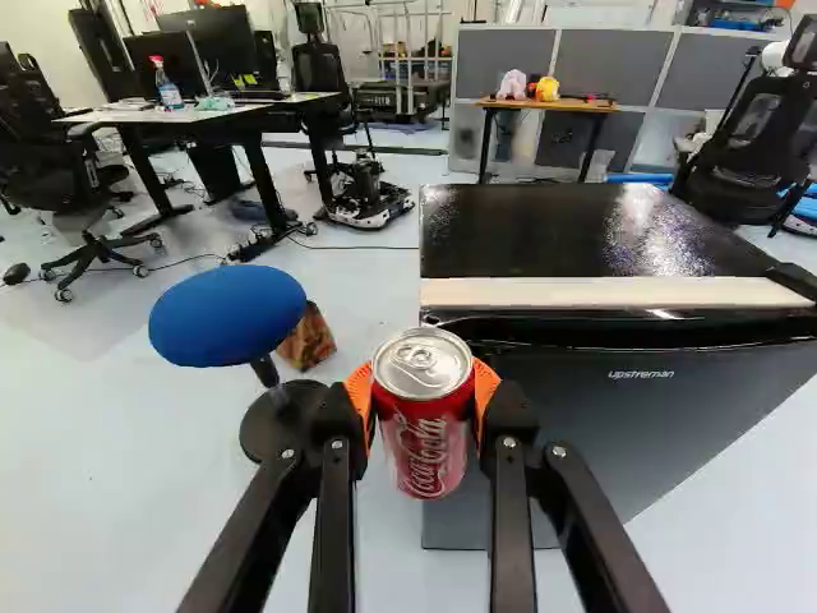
Would the red-and-silver metal can at (424, 367) go between two walls 2.6 cm apart? Return a boolean.

False

Could you check which is nearer to the camera, the red-and-silver metal can at (424, 367) or the brown paper bag at (308, 345)?

The red-and-silver metal can

